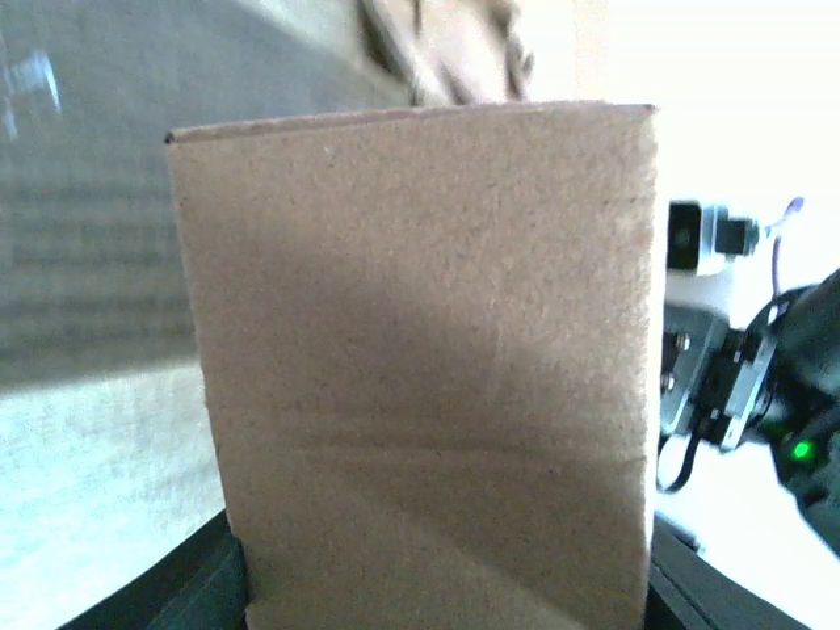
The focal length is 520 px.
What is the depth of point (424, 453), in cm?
6.6
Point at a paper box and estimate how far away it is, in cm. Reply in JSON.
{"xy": [427, 288], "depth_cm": 6.1}
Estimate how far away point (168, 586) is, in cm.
5.8
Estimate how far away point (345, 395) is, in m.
0.066
